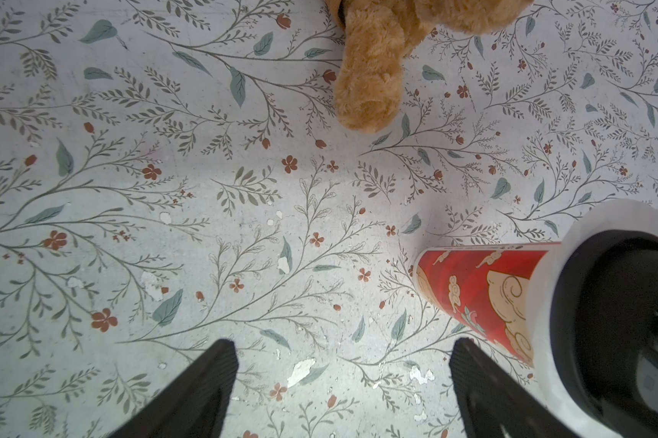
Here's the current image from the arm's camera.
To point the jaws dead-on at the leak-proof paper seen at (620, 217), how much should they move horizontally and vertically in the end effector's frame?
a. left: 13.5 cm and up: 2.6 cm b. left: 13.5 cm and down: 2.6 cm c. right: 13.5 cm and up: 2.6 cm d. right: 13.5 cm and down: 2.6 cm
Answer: c
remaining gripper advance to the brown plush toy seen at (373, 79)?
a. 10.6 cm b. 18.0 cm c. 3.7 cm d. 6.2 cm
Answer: b
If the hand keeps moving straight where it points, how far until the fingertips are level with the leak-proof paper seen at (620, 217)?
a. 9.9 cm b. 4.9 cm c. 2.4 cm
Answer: b
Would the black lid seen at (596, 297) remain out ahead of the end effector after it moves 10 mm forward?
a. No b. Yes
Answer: b
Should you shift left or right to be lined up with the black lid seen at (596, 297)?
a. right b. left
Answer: a
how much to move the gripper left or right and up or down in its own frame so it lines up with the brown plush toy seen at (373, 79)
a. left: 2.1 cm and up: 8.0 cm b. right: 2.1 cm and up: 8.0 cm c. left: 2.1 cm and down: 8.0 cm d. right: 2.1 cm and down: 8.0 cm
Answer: b
